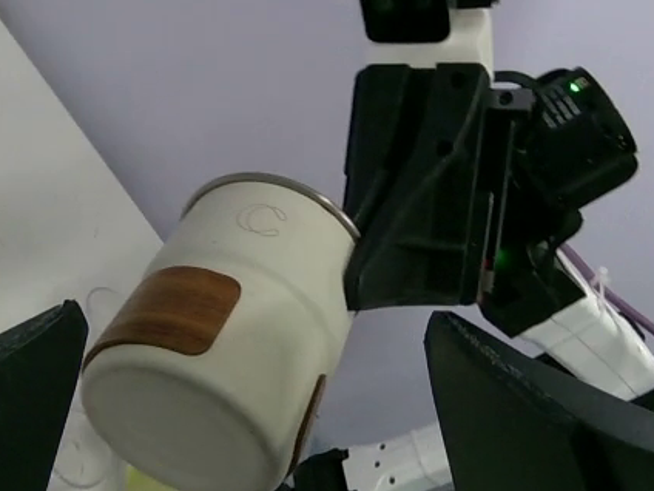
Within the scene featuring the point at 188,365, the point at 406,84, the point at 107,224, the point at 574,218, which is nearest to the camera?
the point at 188,365

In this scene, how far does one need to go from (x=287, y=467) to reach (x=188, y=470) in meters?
0.031

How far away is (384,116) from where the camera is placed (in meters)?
0.257

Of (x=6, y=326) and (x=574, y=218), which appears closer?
(x=574, y=218)

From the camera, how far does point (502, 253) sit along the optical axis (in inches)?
15.00

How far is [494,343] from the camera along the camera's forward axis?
119 mm

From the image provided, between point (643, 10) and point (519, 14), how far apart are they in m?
0.139

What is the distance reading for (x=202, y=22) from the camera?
805 mm

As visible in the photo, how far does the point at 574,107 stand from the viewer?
319 mm

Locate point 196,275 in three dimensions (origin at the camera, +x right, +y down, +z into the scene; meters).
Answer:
(-0.038, 0.009, 0.171)

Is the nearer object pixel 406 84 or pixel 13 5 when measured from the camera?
pixel 406 84

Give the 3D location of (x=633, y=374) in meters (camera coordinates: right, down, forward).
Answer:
(0.240, 0.102, 0.493)

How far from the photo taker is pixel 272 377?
16.2cm

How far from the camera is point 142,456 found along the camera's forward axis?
177mm

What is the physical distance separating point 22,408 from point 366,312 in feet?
2.655

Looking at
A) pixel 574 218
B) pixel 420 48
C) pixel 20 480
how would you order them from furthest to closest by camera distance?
1. pixel 574 218
2. pixel 420 48
3. pixel 20 480

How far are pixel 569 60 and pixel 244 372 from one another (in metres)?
0.730

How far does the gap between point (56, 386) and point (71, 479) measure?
0.456m

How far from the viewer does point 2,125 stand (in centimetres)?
67.7

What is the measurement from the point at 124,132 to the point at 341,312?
758 mm

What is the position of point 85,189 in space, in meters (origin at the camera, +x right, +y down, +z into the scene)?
(-0.312, -0.073, 0.758)

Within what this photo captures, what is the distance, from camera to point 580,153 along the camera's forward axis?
324mm
